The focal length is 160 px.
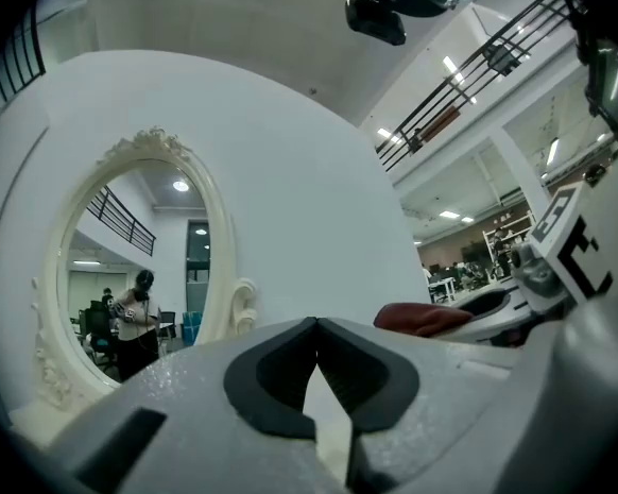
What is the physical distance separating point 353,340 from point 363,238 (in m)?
0.50

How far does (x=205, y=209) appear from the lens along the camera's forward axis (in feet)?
1.07

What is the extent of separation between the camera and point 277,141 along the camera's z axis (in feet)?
1.69

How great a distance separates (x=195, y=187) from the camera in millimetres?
331

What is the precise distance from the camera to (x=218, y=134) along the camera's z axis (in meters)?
0.41

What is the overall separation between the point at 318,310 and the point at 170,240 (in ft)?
1.28

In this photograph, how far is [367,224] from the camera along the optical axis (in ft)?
1.88

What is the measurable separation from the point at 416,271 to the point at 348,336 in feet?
2.36

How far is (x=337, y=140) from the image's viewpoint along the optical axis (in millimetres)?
714

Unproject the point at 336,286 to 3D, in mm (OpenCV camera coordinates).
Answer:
(75, 110, 435)

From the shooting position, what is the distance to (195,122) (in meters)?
0.39

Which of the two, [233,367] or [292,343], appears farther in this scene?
[292,343]

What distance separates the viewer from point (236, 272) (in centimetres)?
32.8

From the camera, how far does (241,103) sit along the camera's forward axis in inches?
19.97

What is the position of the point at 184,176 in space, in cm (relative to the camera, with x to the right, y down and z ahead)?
(-32.2, -17.6, 33.1)

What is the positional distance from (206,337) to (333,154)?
0.77m

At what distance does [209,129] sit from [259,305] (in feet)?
1.84

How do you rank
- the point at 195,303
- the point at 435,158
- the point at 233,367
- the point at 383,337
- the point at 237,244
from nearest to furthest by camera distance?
the point at 233,367
the point at 383,337
the point at 195,303
the point at 237,244
the point at 435,158

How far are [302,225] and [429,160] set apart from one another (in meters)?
2.61

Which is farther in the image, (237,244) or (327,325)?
(237,244)

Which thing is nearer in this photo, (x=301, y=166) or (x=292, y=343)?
(x=292, y=343)

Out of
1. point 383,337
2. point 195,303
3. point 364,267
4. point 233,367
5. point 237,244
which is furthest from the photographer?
point 364,267

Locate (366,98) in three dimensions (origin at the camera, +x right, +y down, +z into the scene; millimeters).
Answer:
(1286, -3365, 2655)
